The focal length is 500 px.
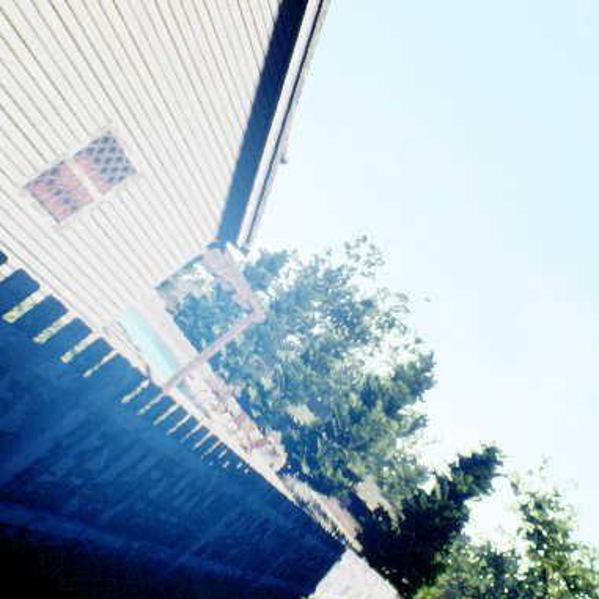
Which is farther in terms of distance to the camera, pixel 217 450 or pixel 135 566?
pixel 135 566

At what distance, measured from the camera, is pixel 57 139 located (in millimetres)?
6405

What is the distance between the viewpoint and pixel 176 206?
27.4 ft

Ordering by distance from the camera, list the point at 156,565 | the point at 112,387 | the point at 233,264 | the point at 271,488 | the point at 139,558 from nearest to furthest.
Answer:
the point at 112,387
the point at 139,558
the point at 156,565
the point at 271,488
the point at 233,264

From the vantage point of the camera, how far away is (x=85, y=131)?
6.58 meters

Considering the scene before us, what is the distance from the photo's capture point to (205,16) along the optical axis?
6.68 m

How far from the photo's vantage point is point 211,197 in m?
8.71

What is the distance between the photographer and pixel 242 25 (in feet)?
23.4

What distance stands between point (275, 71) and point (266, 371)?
205 feet

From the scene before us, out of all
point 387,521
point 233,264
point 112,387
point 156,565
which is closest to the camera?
point 112,387

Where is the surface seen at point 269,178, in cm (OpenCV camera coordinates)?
(-54, -212, 864)

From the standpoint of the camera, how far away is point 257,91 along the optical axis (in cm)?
798

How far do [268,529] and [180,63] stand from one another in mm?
6249

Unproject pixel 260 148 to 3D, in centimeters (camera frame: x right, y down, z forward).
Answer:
(-71, -265, 867)

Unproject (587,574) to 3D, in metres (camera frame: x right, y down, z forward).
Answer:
(23.72, 22.72, 44.09)

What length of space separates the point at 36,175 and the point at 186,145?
2.26 m

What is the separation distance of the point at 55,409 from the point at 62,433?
0.43ft

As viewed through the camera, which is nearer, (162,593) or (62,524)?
(62,524)

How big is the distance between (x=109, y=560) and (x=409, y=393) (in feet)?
109

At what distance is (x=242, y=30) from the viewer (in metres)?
7.17

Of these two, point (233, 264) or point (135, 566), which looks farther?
point (233, 264)

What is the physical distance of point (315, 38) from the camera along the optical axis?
7474mm

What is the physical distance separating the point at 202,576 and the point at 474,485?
30.1 metres
